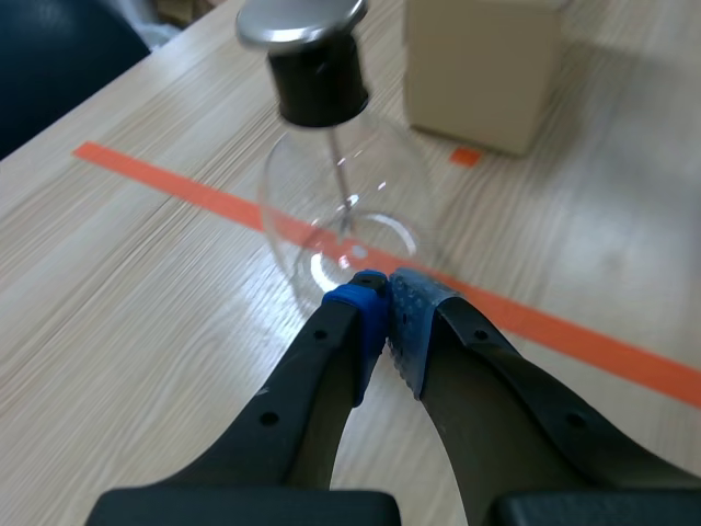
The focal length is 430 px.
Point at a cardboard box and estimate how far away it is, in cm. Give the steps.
Pixel: (480, 55)
Opposite edges: (406, 74), (551, 77)
Span in pixels = √((551 - 406)² + (77 - 74)²) = 145 px
Actual span ≈ 10.0 cm
Distance = focal length × actual span / span in pixels = 430 × 10.0 / 145 = 29.7 cm
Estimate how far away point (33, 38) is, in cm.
44.9
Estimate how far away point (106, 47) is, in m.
0.48
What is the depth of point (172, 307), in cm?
27.2
